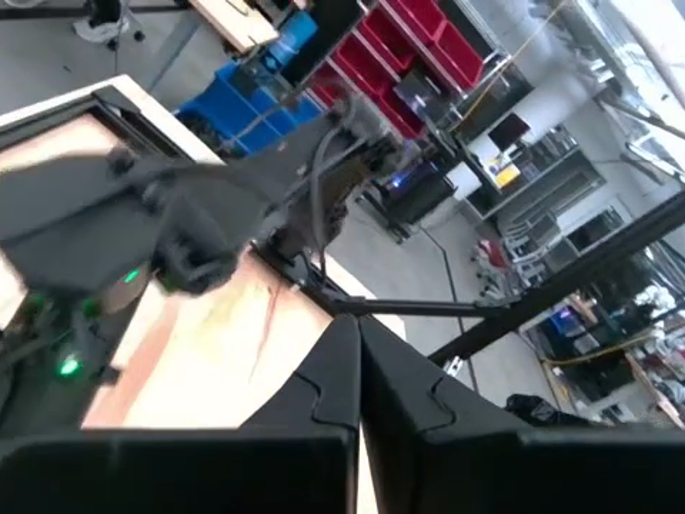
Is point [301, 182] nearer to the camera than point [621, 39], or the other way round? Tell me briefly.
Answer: Point [301, 182].
